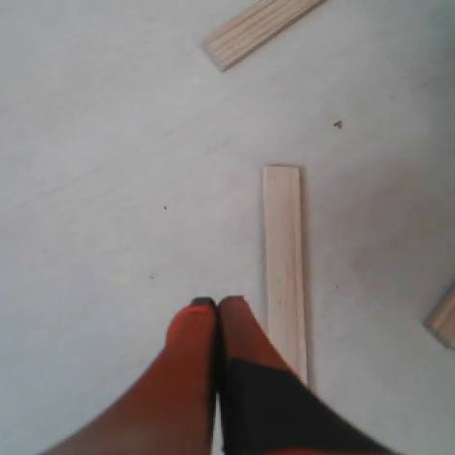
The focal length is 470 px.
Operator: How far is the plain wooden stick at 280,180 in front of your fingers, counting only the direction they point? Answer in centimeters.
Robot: Estimated 11.7 centimeters.
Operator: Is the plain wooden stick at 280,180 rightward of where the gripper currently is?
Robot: yes
